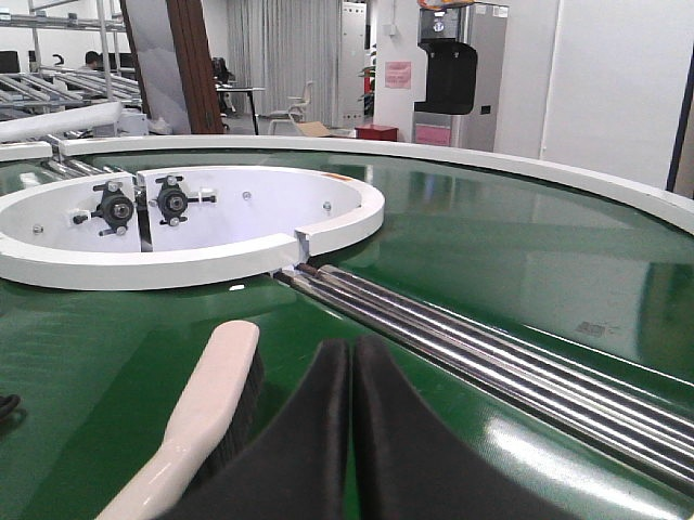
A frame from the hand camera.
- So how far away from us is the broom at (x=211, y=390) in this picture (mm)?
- 331 millimetres
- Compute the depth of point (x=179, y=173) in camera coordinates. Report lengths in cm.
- 118.0 centimetres
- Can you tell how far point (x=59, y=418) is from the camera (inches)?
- 15.7 inches
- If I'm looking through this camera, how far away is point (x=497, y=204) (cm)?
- 106.1 centimetres
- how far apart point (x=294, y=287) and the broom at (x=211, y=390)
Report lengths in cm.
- 31.7 centimetres
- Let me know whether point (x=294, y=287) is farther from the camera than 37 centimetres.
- Yes
